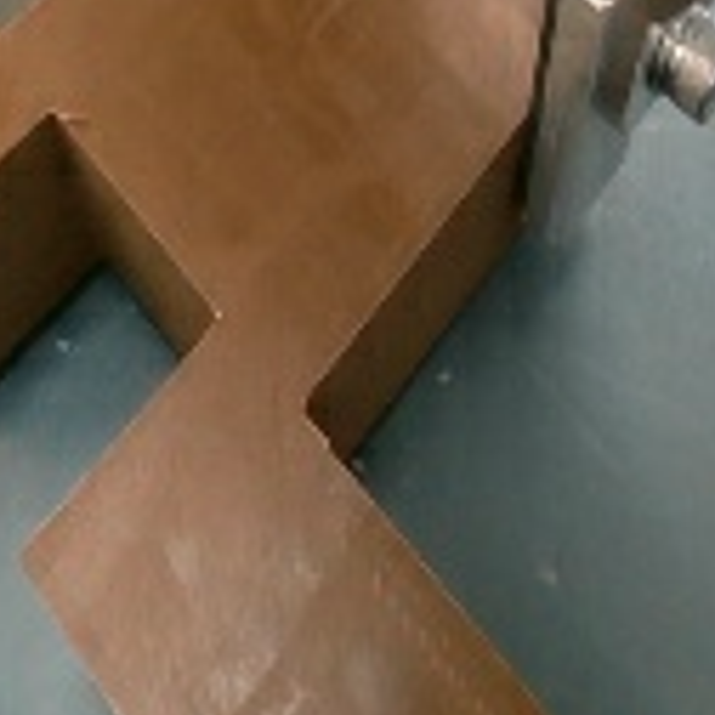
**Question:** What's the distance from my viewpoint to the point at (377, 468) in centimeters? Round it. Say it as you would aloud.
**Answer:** Fourteen centimetres.

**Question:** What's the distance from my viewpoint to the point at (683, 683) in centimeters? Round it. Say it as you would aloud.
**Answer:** Thirteen centimetres.

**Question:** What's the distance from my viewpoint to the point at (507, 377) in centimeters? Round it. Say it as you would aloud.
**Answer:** Fourteen centimetres.

